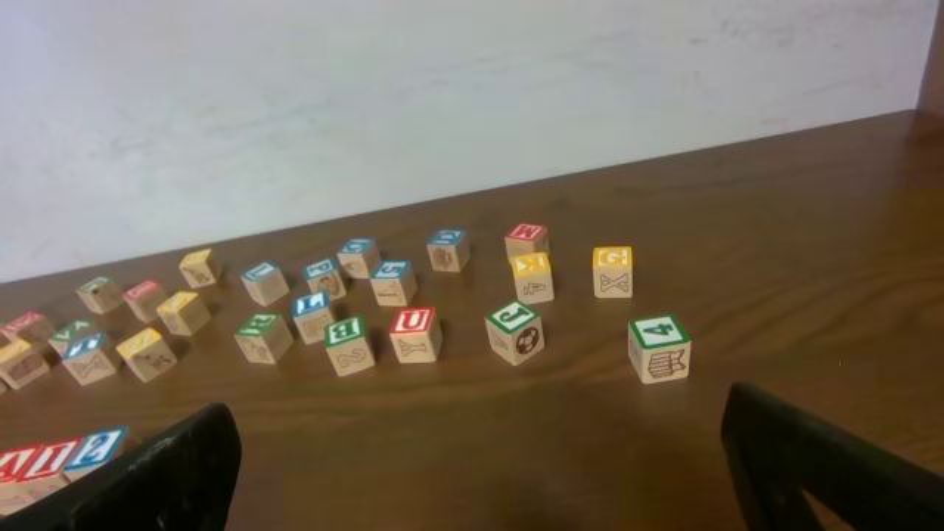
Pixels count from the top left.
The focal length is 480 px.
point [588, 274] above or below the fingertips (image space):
above
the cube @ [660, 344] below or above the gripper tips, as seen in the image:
above
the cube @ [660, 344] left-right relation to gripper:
right
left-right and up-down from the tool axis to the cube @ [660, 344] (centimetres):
right 11.8; down 9.7
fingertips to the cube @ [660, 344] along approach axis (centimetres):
17.6
